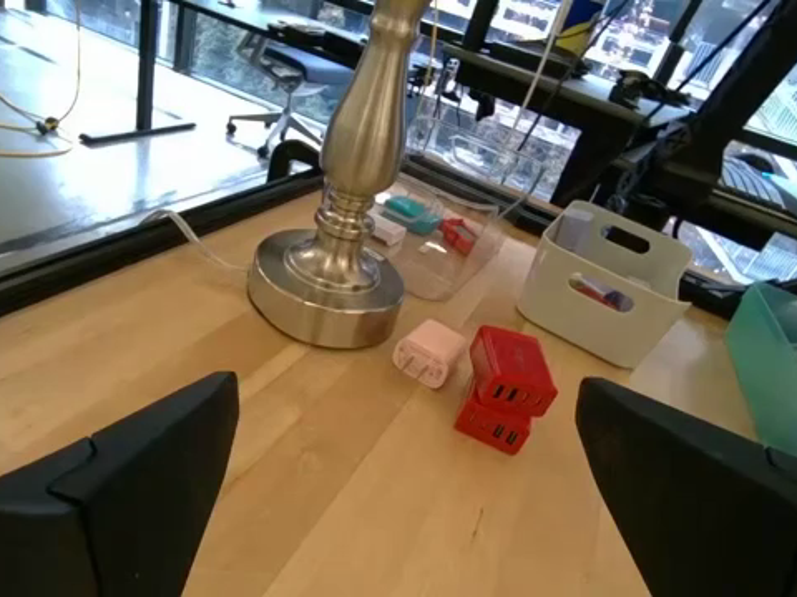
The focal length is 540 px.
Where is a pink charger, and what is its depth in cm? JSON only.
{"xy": [429, 349], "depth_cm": 39.5}
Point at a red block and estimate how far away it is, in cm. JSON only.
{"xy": [518, 390], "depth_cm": 34.3}
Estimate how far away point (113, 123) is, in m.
3.026
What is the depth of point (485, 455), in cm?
35.8
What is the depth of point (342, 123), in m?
0.365
